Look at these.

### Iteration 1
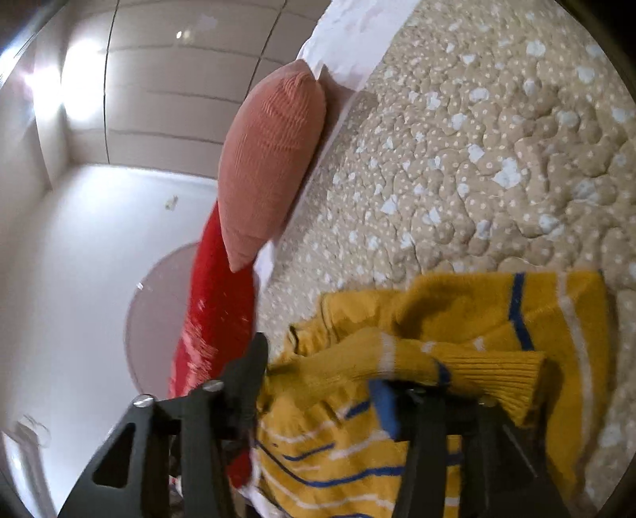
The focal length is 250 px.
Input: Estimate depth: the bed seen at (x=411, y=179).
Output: 165 millimeters.
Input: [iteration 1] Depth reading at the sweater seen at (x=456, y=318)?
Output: 107 millimeters.
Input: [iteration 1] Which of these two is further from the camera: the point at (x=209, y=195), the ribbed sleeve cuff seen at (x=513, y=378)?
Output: The point at (x=209, y=195).

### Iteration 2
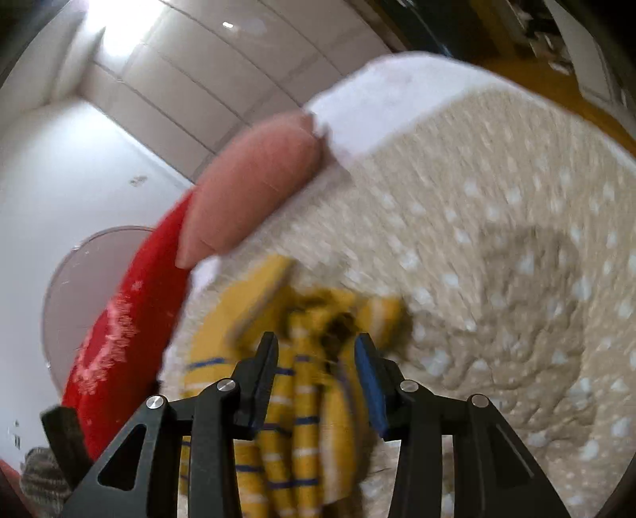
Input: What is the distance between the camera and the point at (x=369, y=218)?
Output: 269 millimeters.
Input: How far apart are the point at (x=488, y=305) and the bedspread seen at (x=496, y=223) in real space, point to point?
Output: 71 millimeters.
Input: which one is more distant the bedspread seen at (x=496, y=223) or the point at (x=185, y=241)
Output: The point at (x=185, y=241).
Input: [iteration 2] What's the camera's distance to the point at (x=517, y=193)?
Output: 145 millimeters.
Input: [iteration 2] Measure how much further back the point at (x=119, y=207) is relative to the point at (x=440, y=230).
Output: 1239 millimeters.
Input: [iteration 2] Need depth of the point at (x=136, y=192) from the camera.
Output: 1588 millimeters.
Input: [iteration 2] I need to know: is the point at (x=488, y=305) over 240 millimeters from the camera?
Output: No.
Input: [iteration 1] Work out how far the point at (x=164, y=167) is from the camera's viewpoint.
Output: 1873 millimeters.
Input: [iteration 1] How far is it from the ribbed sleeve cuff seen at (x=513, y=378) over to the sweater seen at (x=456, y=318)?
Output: 50 millimeters.
